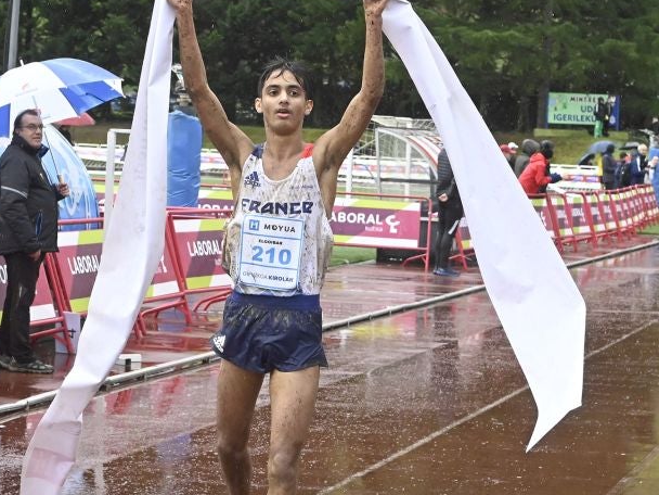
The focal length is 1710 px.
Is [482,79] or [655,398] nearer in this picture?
[655,398]

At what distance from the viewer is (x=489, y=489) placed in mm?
9191

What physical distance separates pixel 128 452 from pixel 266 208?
4.13 meters

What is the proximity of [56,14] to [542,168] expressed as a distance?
43.0 metres

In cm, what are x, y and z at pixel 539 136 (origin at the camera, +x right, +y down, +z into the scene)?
(833, -442, 6804)

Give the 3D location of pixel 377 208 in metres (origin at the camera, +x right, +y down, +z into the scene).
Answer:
(0.71, -0.57, 25.37)

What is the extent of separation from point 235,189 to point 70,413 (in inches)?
40.3

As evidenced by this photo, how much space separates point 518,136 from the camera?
71587 mm

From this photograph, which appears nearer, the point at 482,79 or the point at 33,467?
the point at 33,467

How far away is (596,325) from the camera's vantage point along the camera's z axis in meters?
18.2

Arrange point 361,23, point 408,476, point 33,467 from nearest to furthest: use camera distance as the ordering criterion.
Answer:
point 33,467
point 408,476
point 361,23

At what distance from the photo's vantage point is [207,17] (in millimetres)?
68024

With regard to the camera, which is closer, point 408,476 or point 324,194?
point 324,194

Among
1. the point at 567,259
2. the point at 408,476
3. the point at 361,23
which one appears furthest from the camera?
the point at 361,23

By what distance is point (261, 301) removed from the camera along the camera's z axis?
6.29m

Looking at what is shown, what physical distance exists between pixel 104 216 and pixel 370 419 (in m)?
6.69

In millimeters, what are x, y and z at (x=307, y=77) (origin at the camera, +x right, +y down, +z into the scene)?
(-86, -653, 6566)

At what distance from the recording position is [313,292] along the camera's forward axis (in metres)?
6.32

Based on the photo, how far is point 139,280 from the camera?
6.40 m

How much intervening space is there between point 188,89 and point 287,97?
40cm

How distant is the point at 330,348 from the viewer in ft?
50.5

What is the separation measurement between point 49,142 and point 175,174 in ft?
21.0

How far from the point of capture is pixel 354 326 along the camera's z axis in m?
17.3
